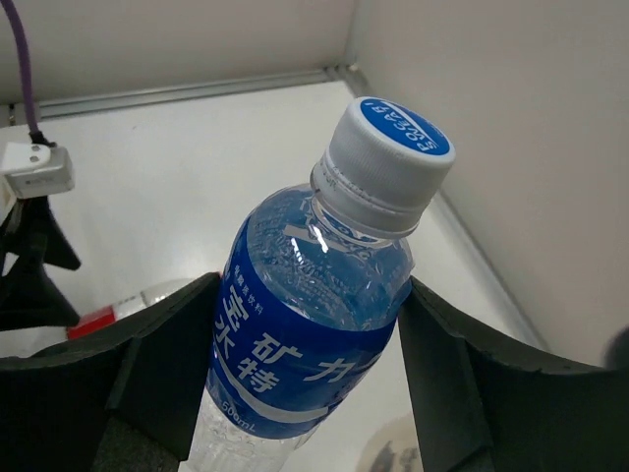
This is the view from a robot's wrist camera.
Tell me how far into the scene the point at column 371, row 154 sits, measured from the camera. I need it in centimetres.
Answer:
Roughly 9.1 cm from the viewpoint.
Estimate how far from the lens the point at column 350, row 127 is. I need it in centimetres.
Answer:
Maybe 9.4 cm.
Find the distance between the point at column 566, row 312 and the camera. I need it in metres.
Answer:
That's 0.562 m.
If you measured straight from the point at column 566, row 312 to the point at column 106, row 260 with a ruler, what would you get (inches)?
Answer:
Just about 26.6 in.
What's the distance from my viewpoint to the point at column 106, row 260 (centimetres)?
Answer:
Its depth is about 55.3 cm.
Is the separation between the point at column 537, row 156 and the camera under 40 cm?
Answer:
no
